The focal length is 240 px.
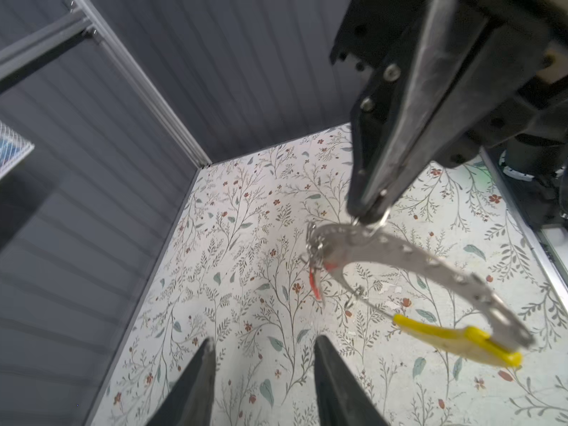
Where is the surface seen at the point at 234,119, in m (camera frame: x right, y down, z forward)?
(-0.157, -0.273, 0.734)

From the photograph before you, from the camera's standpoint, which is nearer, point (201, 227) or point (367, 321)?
point (367, 321)

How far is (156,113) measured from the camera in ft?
2.326

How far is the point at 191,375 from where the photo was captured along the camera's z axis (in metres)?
0.070

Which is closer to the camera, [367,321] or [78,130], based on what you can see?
[367,321]

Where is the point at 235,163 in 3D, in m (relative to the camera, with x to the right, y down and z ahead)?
(-0.157, -0.146, 0.741)

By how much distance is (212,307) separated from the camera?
18.33 inches

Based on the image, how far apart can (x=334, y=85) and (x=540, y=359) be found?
59.3cm

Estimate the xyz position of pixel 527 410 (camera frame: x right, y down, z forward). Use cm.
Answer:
(23.9, 18.2, 25.8)

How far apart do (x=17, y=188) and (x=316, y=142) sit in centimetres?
63.6

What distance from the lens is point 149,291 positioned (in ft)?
1.843

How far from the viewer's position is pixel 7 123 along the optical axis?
39.4 cm

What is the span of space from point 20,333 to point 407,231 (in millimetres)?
679

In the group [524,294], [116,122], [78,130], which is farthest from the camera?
[116,122]

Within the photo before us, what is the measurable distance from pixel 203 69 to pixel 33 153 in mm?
423

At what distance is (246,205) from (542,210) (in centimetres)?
50.7

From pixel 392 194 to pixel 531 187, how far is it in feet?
1.346

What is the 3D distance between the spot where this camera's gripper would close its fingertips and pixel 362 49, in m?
0.146

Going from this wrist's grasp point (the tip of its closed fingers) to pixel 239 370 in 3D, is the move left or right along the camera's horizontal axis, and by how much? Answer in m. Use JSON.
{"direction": "left", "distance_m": 0.064}

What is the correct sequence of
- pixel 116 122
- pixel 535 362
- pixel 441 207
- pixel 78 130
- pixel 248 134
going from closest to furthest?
pixel 535 362 < pixel 441 207 < pixel 78 130 < pixel 116 122 < pixel 248 134

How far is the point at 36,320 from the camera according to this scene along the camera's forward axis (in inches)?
15.61

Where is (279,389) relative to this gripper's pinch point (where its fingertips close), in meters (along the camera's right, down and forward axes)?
(0.002, 0.186, 0.250)

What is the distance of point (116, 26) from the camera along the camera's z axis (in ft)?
1.866

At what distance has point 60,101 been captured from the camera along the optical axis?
18.71 inches

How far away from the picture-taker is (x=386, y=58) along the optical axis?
0.385 feet

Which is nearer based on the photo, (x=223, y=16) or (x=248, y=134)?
(x=223, y=16)

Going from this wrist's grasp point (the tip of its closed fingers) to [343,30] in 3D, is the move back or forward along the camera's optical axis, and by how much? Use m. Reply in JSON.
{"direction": "forward", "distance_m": 0.034}
